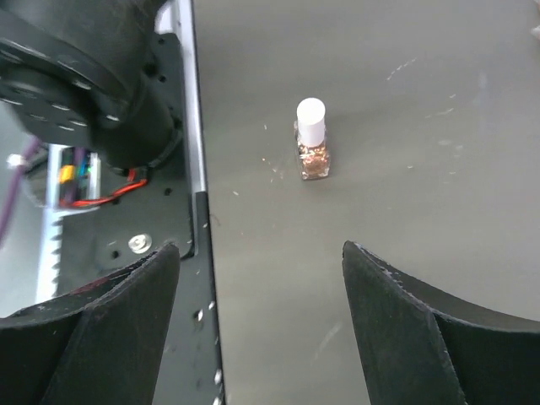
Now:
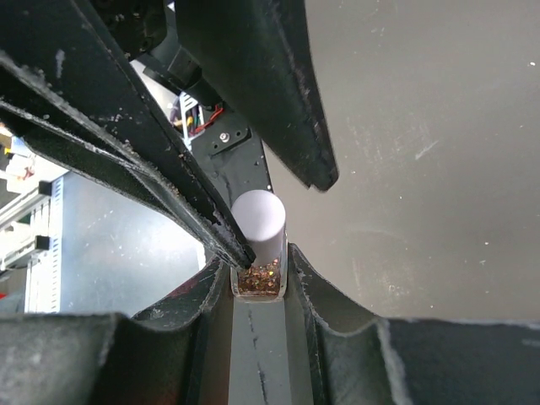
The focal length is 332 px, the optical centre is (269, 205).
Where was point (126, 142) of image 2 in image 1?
moved
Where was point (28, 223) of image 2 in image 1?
out of view
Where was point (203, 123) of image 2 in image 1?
[98, 196]
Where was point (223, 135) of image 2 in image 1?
[138, 239]
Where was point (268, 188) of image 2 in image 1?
[217, 378]
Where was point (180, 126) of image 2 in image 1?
[41, 176]
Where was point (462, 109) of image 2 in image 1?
out of view
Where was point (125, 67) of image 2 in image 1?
moved
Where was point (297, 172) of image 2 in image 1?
moved
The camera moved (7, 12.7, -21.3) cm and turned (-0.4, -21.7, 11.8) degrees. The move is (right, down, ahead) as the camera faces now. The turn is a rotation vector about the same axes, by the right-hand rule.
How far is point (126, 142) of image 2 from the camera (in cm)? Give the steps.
Match in image 1: it moved, so can't triangulate
Estimated depth: about 6.4 cm
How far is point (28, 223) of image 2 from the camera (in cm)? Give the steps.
Match in image 1: out of view, so can't triangulate
Estimated depth: about 72.7 cm
